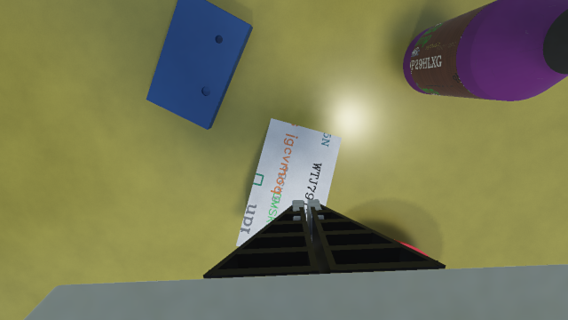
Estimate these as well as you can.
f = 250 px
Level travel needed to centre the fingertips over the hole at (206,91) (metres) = 0.104 m
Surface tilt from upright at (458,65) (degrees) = 1 deg
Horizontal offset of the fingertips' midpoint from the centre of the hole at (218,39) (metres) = 0.122 m
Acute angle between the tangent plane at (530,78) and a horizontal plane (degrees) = 58 deg
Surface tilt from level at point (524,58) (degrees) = 58 deg
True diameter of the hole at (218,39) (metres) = 0.007 m
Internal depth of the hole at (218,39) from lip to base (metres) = 0.005 m
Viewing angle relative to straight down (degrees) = 17 deg
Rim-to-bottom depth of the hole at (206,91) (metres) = 0.004 m
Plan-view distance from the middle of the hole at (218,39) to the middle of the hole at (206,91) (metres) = 0.046 m
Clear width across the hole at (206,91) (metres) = 0.008 m
